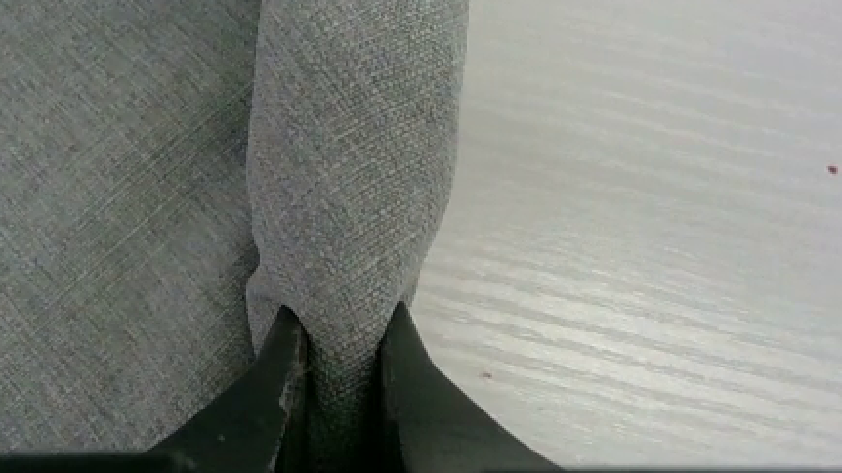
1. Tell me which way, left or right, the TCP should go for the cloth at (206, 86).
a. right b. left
b.
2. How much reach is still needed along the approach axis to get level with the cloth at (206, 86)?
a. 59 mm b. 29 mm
a.
